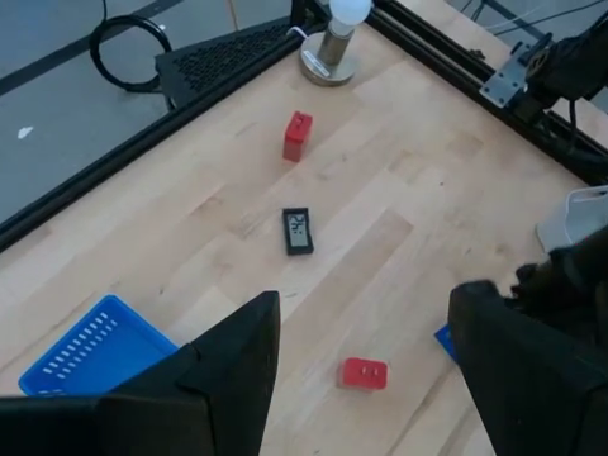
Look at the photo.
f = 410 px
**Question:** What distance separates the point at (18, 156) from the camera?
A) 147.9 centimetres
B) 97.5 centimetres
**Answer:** A) 147.9 centimetres

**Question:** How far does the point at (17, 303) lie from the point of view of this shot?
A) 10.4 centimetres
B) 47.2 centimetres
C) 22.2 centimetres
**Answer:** B) 47.2 centimetres

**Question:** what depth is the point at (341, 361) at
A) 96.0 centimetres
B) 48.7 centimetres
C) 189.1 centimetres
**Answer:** B) 48.7 centimetres

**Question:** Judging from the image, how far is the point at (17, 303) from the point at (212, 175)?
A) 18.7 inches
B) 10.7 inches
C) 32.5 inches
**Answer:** B) 10.7 inches

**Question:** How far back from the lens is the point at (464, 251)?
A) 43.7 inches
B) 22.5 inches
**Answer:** B) 22.5 inches

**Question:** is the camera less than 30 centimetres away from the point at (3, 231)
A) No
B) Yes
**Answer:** A) No

